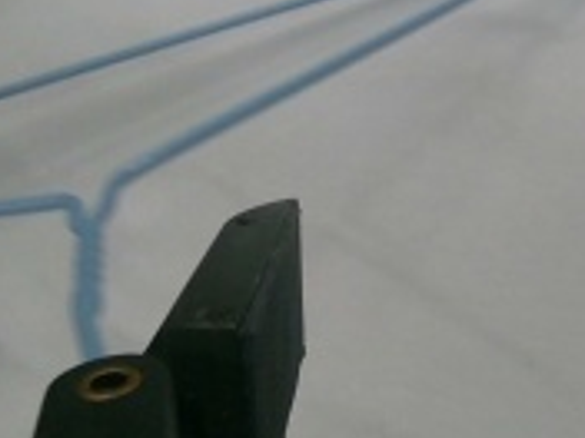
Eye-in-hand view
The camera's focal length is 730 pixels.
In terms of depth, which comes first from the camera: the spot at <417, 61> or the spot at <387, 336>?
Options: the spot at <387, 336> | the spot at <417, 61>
the spot at <387, 336>
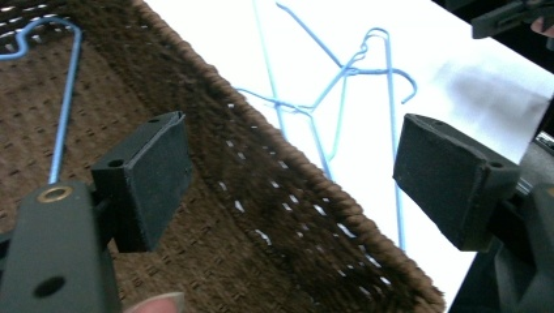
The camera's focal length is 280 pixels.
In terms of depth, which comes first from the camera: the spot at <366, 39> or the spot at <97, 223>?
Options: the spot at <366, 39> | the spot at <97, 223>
the spot at <97, 223>
